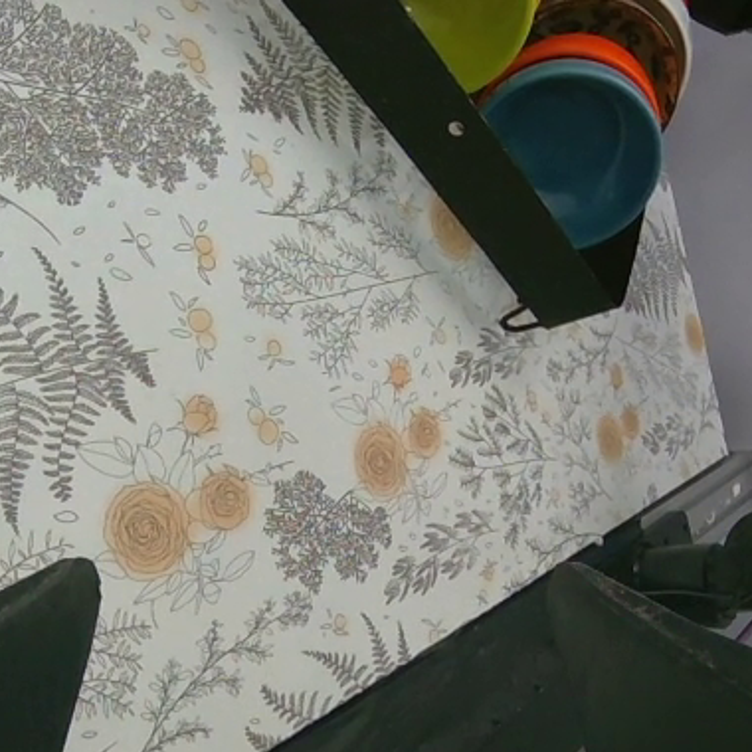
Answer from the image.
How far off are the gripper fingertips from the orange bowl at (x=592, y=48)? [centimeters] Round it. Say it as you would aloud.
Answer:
Forty centimetres
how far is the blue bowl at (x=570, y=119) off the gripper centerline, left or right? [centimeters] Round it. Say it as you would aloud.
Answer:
Right: fourteen centimetres
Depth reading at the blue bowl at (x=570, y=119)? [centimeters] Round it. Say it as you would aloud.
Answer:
Forty-four centimetres
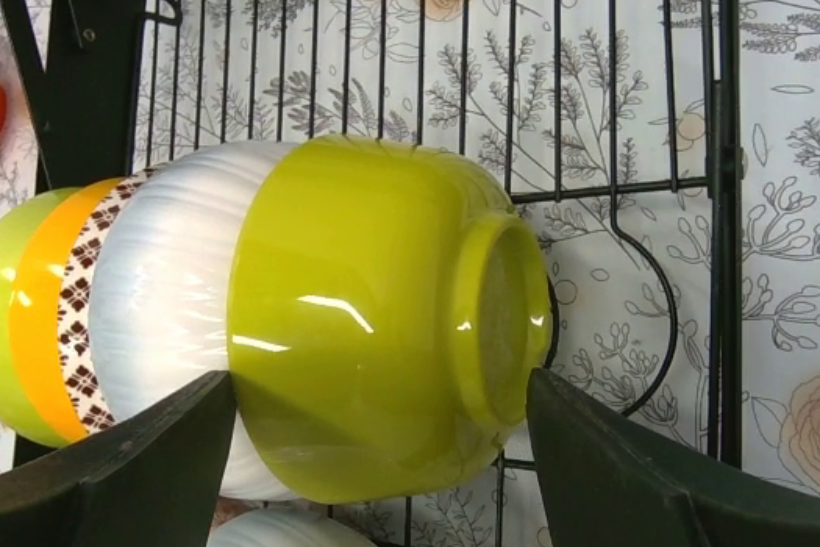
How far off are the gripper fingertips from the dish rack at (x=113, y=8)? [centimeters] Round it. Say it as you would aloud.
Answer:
Twenty-seven centimetres
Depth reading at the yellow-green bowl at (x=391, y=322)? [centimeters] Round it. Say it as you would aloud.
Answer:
Thirteen centimetres
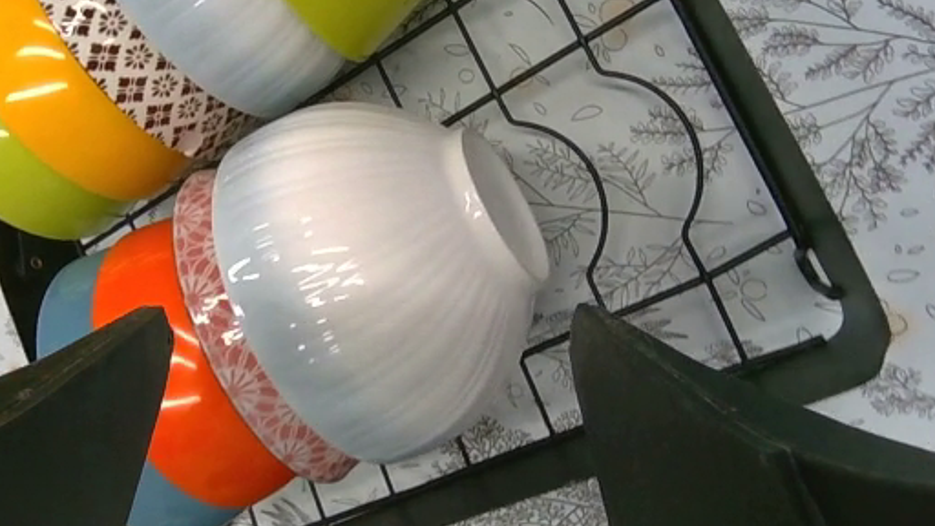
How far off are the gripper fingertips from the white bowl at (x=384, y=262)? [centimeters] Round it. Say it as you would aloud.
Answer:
Four centimetres
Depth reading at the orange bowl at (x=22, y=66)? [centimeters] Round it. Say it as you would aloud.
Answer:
Twenty-three centimetres
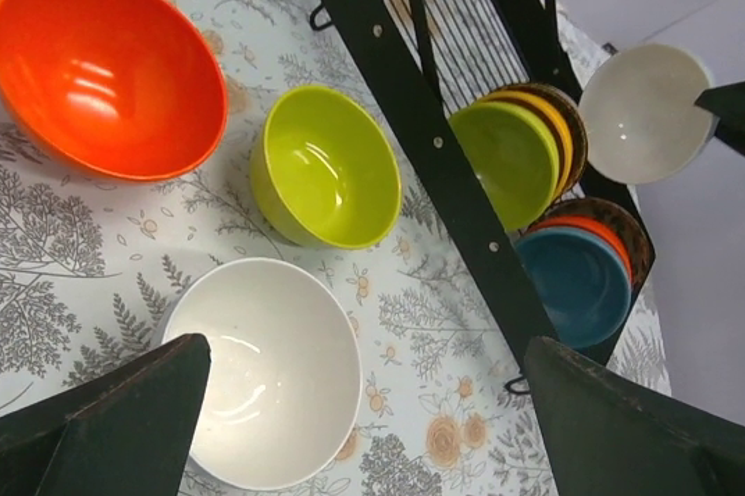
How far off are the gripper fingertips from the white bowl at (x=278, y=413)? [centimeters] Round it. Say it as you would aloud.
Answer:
Nineteen centimetres
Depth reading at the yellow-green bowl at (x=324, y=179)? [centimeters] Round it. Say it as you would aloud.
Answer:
Forty centimetres
